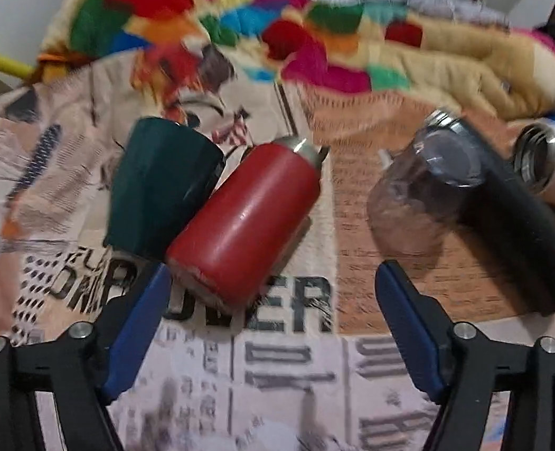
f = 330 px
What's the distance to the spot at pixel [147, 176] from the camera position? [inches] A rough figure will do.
approx. 7 inches

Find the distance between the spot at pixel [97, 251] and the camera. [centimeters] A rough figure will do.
approx. 30 centimeters

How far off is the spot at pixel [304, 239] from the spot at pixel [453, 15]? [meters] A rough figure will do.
approx. 0.69 meters

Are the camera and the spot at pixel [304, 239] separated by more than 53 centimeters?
no

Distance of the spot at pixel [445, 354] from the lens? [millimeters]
approx. 70 millimeters

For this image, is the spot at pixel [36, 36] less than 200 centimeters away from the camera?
yes

